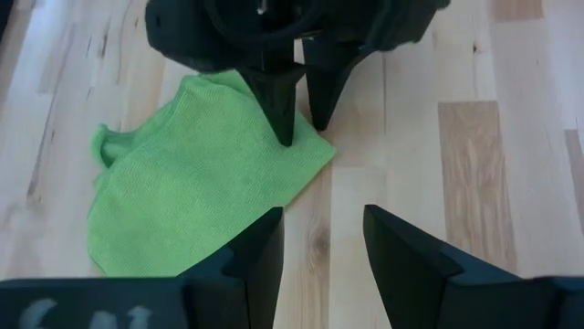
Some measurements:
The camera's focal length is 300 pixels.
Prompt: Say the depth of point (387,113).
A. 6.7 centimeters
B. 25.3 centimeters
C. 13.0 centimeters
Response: B. 25.3 centimeters

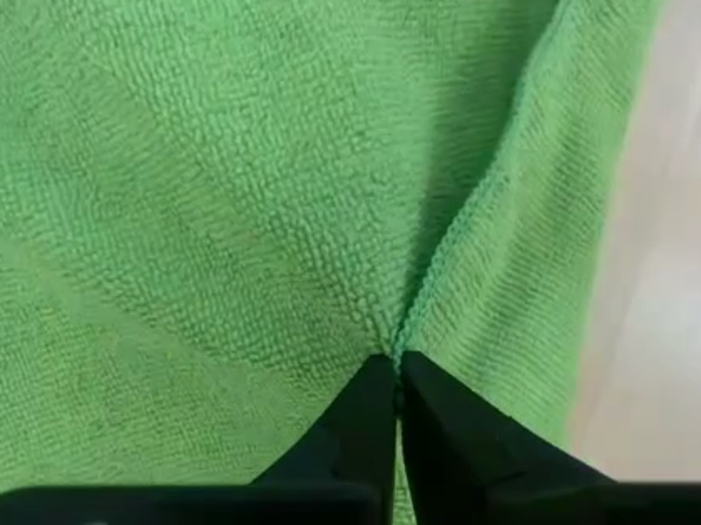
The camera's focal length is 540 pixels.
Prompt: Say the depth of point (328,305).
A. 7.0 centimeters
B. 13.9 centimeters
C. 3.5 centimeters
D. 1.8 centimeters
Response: B. 13.9 centimeters

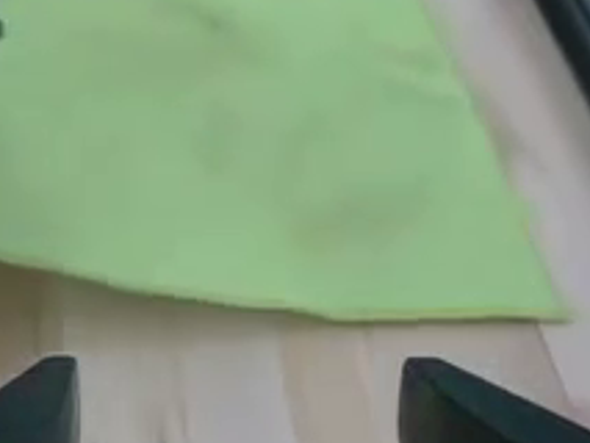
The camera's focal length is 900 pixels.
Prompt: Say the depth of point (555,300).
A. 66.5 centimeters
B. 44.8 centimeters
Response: B. 44.8 centimeters

